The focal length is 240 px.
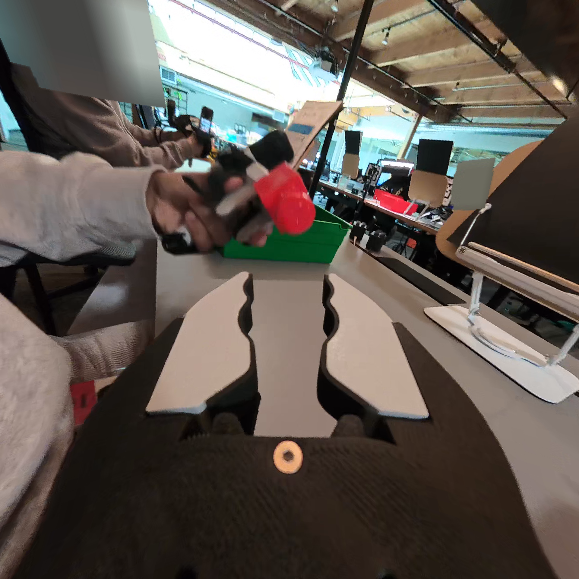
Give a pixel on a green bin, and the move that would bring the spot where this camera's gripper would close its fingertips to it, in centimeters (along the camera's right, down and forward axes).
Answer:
[300, 244], offset (2.5, -9.1, 38.0)

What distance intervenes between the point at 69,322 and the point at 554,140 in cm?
162.7

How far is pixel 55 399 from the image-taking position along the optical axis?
7.46 inches

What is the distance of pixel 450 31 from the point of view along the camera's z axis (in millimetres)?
4187

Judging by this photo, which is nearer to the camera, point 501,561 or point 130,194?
point 501,561

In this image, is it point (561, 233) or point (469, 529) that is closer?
point (469, 529)

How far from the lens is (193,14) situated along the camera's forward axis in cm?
457.9

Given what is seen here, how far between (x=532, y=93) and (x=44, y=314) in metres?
8.129

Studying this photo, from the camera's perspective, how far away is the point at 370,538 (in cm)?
4.1

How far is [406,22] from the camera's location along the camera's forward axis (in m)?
4.271

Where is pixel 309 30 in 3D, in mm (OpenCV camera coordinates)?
(406, -5327, 4992)

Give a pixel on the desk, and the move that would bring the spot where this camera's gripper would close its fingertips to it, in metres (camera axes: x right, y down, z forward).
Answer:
(513,434), offset (0.256, 0.172, 0.132)

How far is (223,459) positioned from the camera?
50mm

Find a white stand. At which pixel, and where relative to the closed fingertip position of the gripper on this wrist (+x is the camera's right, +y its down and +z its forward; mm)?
[501, 360], offset (352, 125, 258)

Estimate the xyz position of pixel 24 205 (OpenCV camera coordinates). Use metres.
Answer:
(-0.282, -0.089, 0.258)

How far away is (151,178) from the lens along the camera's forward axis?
0.266 metres

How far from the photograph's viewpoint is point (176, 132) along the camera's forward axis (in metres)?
1.002

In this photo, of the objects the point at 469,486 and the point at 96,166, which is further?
the point at 96,166

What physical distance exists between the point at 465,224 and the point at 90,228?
0.571 m

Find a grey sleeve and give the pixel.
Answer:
[72,200]

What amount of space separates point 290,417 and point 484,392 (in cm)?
28.2
